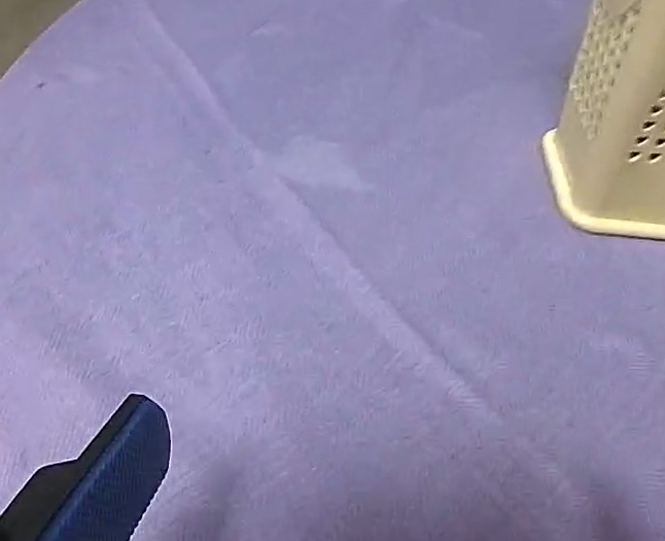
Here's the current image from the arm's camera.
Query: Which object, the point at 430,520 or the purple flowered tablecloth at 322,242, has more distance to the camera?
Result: the purple flowered tablecloth at 322,242
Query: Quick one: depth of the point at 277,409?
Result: 17.8 cm
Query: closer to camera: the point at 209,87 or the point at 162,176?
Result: the point at 162,176
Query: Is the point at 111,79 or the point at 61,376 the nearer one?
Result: the point at 61,376
